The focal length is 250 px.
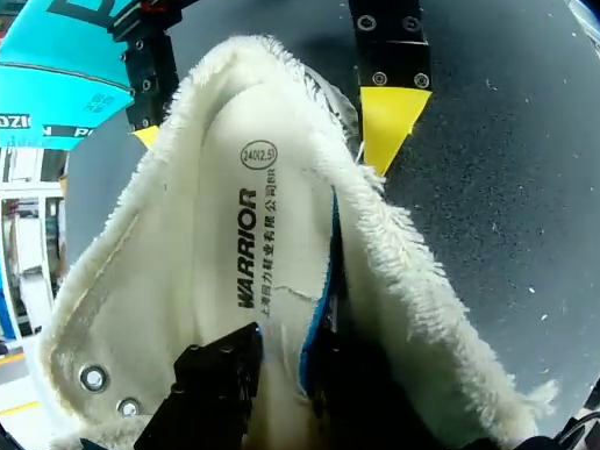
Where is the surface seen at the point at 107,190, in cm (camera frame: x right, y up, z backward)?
(-19.1, 3.9, -18.8)

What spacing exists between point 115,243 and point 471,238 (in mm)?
132

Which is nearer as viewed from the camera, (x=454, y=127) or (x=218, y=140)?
(x=454, y=127)

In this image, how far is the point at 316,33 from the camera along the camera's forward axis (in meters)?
0.10

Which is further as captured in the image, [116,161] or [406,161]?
[116,161]

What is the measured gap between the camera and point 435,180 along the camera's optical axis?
0.09 m

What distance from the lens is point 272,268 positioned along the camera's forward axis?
9.8cm

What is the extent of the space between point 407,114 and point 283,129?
50 millimetres

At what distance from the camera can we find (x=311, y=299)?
0.301 ft

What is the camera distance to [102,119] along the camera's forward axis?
0.19 m

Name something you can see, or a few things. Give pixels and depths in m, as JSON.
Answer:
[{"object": "printed insole", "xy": [228, 221], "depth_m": 0.102}]

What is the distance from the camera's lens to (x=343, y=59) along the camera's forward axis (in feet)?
0.32

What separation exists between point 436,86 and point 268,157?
0.270ft

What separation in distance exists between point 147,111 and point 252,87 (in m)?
0.05

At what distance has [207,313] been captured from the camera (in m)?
0.11

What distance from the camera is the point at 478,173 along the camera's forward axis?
0.261 ft

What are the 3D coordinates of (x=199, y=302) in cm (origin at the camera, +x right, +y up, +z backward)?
(-4.8, -3.7, -10.6)
